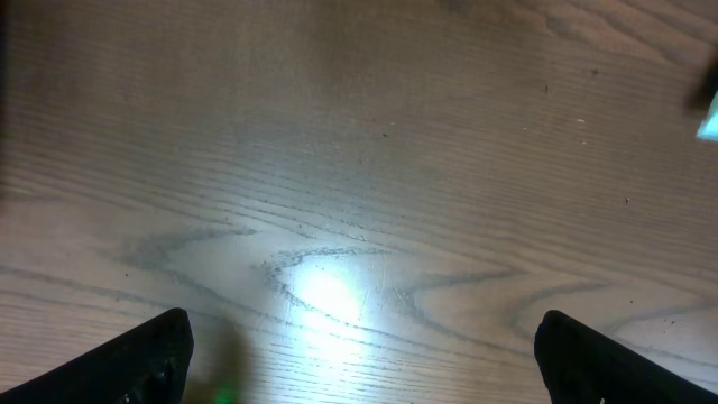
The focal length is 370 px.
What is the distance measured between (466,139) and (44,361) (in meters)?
0.39

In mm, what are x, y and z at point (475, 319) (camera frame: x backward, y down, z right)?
(-313, 100, 97)

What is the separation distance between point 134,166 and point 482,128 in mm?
257

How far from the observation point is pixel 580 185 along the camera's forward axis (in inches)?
11.35

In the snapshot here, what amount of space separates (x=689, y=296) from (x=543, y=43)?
0.26 metres

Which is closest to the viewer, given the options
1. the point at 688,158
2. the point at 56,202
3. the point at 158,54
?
the point at 158,54

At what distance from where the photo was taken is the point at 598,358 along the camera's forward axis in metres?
0.07

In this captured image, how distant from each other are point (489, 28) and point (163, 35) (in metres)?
0.22

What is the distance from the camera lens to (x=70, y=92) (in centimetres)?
24.7

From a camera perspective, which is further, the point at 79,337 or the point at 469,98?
the point at 79,337

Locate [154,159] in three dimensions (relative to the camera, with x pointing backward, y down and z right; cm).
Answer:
(-26.2, -3.1, -15.1)

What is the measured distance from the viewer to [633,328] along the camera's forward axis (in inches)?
12.84

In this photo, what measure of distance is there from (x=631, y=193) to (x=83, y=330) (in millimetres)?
459

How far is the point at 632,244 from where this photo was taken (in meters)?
0.30

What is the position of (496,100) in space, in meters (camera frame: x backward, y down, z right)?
(-0.267, -0.075, 0.099)

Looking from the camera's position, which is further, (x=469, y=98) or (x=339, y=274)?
(x=339, y=274)

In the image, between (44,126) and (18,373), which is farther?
(18,373)

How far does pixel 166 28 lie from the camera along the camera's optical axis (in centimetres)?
24.1

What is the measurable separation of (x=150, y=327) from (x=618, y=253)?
347 millimetres

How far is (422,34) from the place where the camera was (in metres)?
0.25

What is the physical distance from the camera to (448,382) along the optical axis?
1.078ft

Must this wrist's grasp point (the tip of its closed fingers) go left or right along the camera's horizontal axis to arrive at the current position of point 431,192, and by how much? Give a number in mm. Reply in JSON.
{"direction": "right", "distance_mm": 54}

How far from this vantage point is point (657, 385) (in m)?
0.06

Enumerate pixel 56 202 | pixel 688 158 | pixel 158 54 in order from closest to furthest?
pixel 158 54
pixel 56 202
pixel 688 158

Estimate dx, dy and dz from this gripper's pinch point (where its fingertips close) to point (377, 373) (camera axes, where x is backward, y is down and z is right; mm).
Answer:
(-227, 117, 14)

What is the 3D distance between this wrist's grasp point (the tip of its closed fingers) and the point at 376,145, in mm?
191

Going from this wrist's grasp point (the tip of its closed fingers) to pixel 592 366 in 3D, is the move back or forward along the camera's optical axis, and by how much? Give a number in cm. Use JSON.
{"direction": "back", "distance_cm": 2.2}
